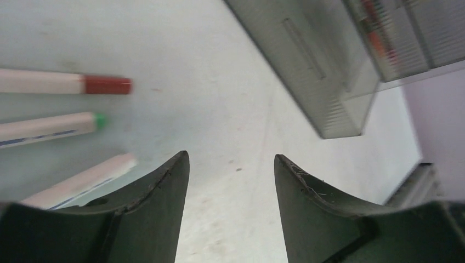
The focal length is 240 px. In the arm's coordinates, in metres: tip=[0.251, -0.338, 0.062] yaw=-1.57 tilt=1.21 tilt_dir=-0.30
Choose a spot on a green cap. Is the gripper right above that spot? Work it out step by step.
Green cap: at (101, 119)
Where the gripper would land: (190, 166)
Gap right in the image: about -0.069 m
Gap up in the image: about 0.026 m
Image right, in the arm's axes = (cos(yaw), sin(yaw)) = (cos(-1.57), sin(-1.57)) = (0.001, -1.000)
Image up, in the arm's axes = (-sin(yaw), cos(yaw)) = (1.000, 0.001)
Move = gap right * image right + gap up * image up = -0.069 * (0.001, -1.000) + 0.026 * (1.000, 0.001) = (0.026, 0.069) m
Goal = tip + move = (0.251, -0.338) + (0.026, 0.069) = (0.277, -0.269) m
Distance to move = sqrt(0.026^2 + 0.069^2) = 0.074 m
Lined up (within 0.02 m)? 0.074 >= 0.02, so no
